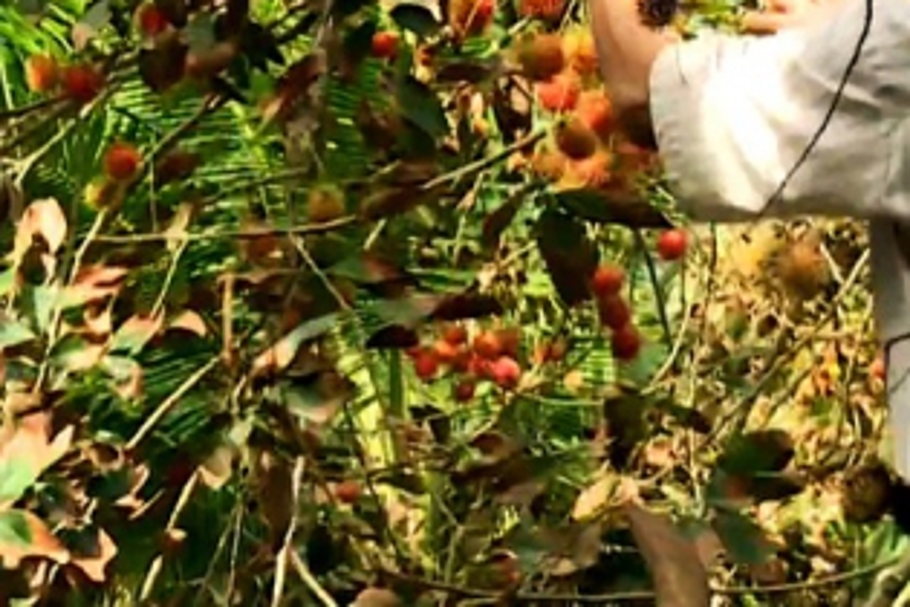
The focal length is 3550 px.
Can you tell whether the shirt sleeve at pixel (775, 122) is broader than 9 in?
No.
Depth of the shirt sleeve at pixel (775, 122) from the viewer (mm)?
2845 mm.
